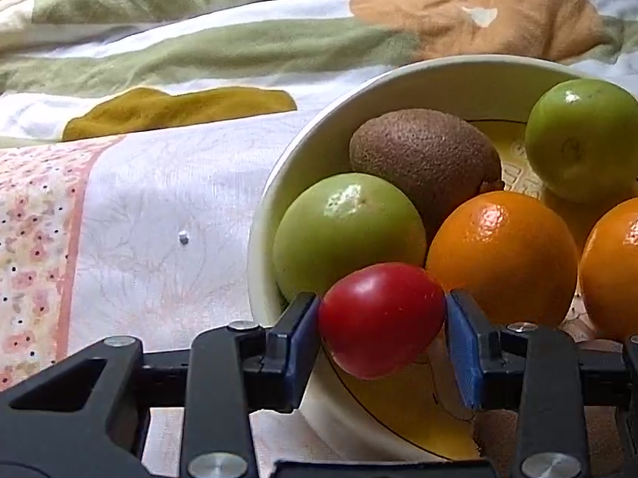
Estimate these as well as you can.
In image coordinates, must the red tomato at [383, 316] move up or down to reach the whole kiwi? Format: JSON
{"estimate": "up"}

The red tomato at [383, 316] stays put; to reach it, must the whole kiwi move farther from the camera or closer to it? Format: JSON
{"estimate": "closer"}

Is the width of the red tomato at [383, 316] larger than 1cm? Format: JSON
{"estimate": true}

Which lateral direction should the whole kiwi be displaced in so that it is horizontally centred in the frame, the camera remaining stationary? Format: JSON
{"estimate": "left"}

